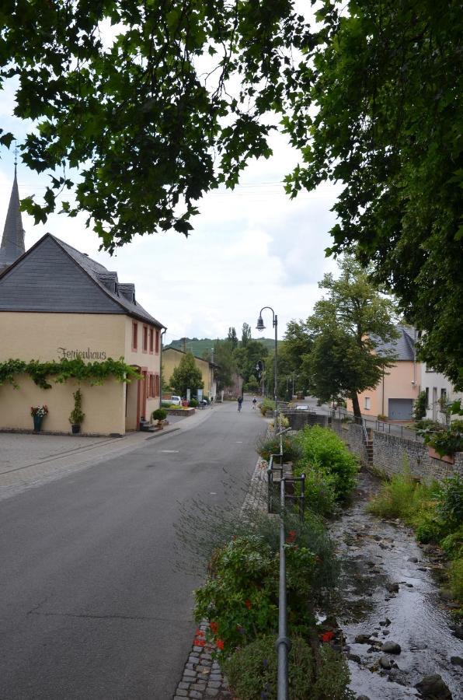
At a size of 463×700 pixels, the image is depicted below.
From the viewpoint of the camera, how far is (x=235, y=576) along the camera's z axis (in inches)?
200

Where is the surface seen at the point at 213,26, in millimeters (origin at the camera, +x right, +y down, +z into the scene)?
(-181, -3210, 5633)

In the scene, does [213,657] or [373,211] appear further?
[373,211]

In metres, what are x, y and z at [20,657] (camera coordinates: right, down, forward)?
(-1.87, 2.73, 5.04)

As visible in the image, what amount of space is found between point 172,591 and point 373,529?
21.6 ft

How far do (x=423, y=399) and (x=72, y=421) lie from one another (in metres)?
21.7

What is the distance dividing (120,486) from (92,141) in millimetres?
10818

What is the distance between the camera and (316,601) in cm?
654

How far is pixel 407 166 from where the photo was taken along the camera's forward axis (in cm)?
670

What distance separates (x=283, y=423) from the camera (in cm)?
2969

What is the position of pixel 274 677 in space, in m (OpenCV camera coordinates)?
(0.29, 2.16, 3.75)

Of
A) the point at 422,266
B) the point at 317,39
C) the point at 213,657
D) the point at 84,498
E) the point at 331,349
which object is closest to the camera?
the point at 213,657

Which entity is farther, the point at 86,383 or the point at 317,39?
the point at 86,383

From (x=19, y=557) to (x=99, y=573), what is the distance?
1441 millimetres

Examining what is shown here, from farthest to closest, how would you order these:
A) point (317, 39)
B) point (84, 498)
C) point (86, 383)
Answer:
point (86, 383) → point (84, 498) → point (317, 39)

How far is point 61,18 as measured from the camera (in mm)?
4633

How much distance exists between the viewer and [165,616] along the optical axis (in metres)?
6.13

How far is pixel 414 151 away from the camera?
247 inches

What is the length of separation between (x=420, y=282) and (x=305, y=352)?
29333mm

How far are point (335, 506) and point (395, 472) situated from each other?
503cm

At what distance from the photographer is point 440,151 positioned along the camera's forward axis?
5707mm

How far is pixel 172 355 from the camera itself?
76500mm

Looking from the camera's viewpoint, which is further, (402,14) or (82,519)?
(82,519)
